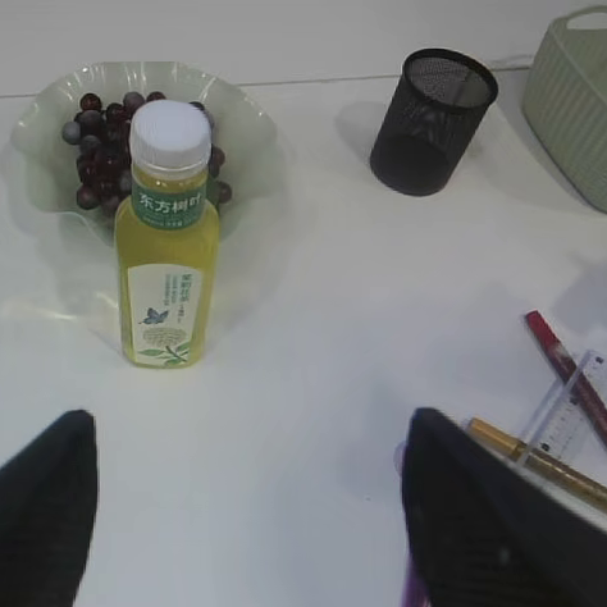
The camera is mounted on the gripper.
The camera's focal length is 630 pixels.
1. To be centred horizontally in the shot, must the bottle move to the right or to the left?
right
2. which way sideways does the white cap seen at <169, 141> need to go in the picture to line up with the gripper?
right
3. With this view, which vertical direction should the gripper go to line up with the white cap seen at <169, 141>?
up
